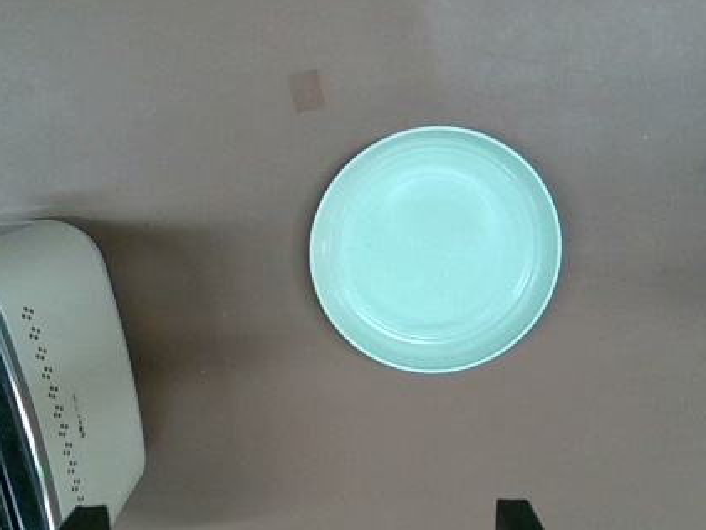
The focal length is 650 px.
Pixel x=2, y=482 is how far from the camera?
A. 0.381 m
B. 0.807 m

A.

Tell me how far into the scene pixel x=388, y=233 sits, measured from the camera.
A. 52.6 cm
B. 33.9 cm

A.

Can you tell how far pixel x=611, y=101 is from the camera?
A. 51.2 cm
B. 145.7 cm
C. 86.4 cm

A.

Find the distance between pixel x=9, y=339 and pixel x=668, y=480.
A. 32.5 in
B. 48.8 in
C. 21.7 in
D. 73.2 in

C.

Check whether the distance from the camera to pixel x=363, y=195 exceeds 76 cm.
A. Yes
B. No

B.

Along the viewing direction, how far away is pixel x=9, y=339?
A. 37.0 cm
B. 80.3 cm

A.

